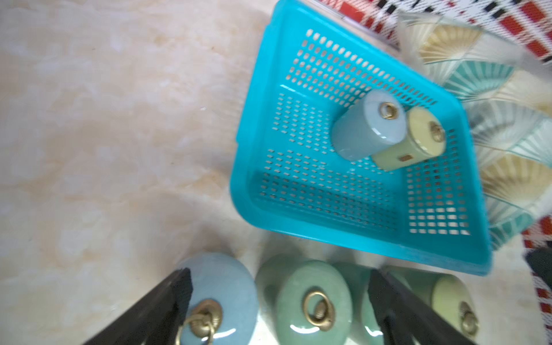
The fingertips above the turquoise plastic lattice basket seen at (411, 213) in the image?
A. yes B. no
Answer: B.
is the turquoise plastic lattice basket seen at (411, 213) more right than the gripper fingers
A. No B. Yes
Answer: B.
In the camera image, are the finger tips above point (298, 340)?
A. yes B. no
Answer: A.
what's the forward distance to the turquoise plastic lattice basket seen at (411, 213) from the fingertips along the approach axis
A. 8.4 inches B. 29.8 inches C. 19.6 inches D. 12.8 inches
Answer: A.
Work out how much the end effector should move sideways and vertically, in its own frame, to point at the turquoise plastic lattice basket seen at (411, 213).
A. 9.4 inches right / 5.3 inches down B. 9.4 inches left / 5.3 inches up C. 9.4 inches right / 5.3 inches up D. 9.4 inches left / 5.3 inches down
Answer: A.
